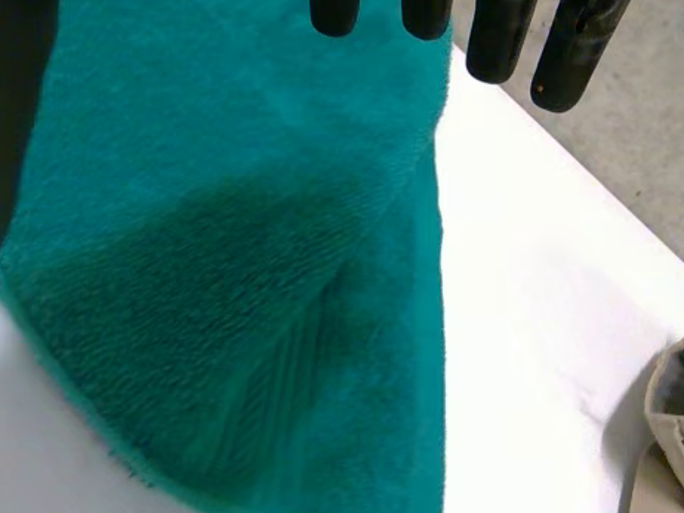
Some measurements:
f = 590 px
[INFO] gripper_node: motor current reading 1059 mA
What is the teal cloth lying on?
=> The teal cloth is lying on a white surface.
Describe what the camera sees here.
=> A teal towel with a fold in it lies across a white surface, with black gripper fingers showing at the top of the view. A beige object is partly visible at the lower right, and a speckled grey area shows beyond the edge of the white surface.
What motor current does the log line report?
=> 1059 mA
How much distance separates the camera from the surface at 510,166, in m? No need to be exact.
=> 0.49 metres
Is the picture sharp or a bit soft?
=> It is a bit soft and grainy, though the texture of the cloth can still be seen.
